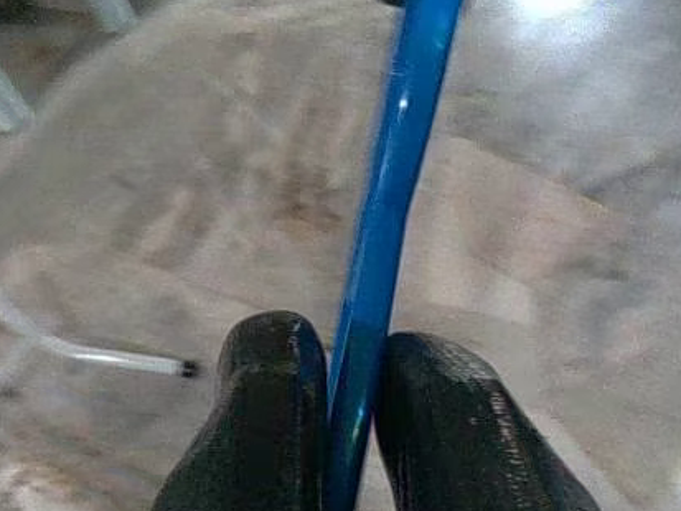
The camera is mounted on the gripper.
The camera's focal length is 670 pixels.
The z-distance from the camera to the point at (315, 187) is 1221 mm.
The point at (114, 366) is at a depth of 1023 mm.
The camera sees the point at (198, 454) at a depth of 68 mm.
